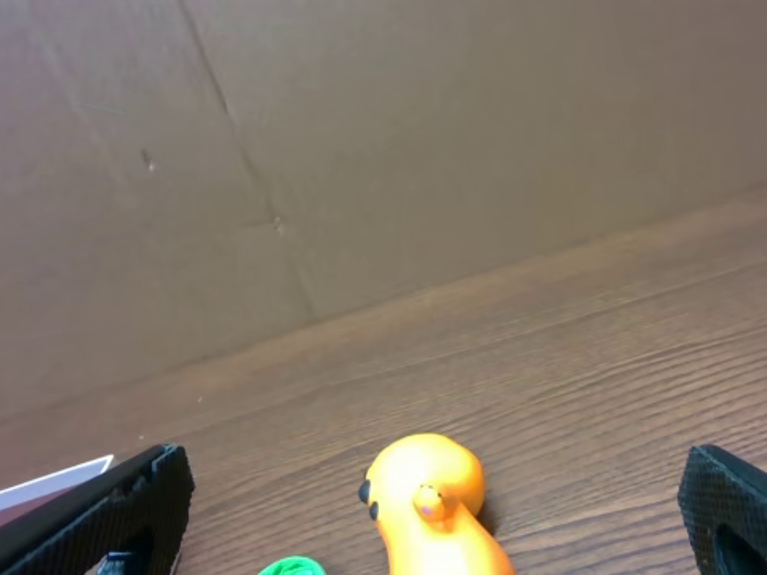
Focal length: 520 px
In this image, the depth of the orange toy is roughly 0.248 m.
The end-effector-frame vertical offset from the gripper line to the orange toy comes out to 0.120 m down.
Centering the tool tip on the orange toy calls for a sideways translation of 0.003 m left.
